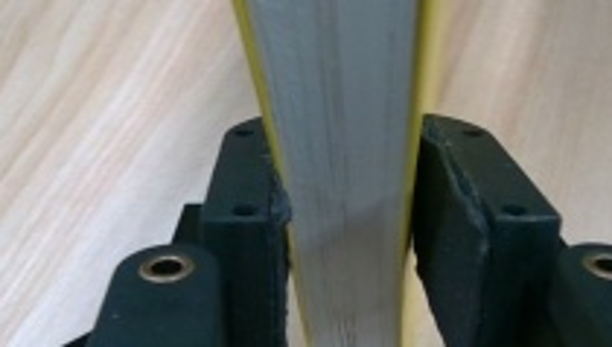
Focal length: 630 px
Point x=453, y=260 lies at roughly 85 mm from the camera.
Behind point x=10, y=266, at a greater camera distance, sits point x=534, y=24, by 57 mm.
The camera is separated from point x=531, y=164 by 206 mm.
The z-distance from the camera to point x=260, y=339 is 85 mm.
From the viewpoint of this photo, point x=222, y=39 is 257 mm away.
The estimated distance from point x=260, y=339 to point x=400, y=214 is 25 mm.
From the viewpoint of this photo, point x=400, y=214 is 86 mm away.
